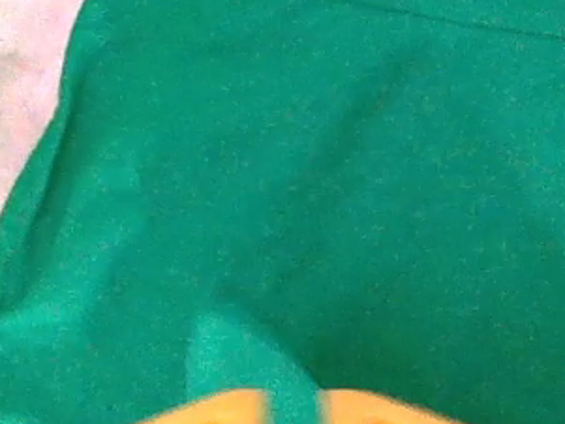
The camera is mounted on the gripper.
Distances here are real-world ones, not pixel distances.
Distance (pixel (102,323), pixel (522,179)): 11 cm
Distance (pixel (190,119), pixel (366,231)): 5 cm
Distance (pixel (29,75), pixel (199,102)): 6 cm
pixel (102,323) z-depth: 20 cm
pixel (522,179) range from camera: 16 cm
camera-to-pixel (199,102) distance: 19 cm
